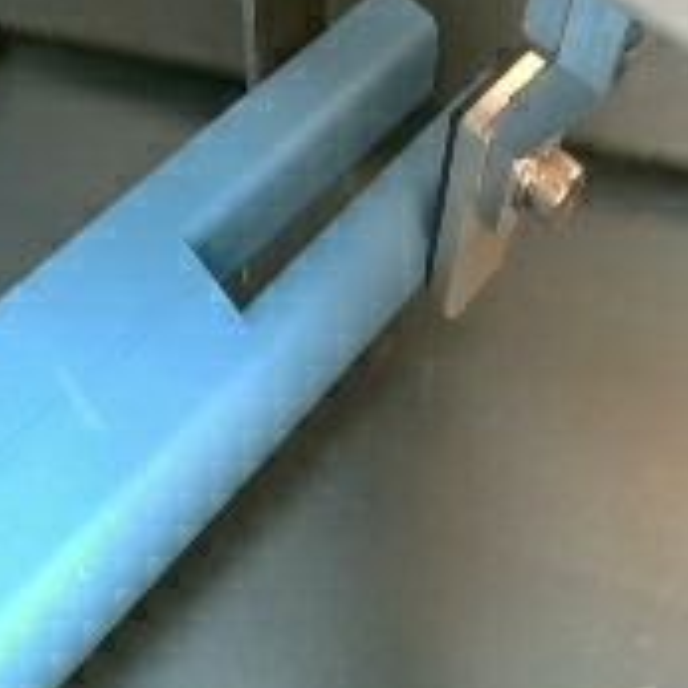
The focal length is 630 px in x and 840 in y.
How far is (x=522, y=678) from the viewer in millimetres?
134

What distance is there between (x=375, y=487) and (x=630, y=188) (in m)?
0.106

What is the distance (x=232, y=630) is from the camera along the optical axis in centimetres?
13.8

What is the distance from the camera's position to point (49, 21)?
206 millimetres

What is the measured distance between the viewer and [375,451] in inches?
6.09

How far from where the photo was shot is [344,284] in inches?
5.34

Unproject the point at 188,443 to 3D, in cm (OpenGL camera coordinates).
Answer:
(-3.0, -1.4, -11.9)

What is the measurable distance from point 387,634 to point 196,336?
64mm

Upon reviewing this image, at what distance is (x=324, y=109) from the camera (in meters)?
0.154

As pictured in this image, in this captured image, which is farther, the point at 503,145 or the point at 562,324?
the point at 562,324

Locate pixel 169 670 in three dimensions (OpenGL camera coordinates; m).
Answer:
(-0.038, -0.052, -0.134)

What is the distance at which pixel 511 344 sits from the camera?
167 mm

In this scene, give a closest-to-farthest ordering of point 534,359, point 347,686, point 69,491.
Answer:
point 69,491 → point 347,686 → point 534,359

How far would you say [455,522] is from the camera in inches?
5.81

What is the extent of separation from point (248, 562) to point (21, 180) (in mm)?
119

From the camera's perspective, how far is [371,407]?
159 millimetres

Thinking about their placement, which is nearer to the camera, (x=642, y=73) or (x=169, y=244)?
(x=169, y=244)

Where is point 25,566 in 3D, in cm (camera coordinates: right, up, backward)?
(-5.4, -2.8, -10.5)

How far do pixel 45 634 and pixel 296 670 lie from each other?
5.2 centimetres

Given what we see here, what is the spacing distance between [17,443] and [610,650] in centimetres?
12.4

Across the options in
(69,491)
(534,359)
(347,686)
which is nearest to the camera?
(69,491)

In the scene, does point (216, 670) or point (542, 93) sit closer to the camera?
point (542, 93)

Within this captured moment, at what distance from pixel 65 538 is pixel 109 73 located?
0.144 m
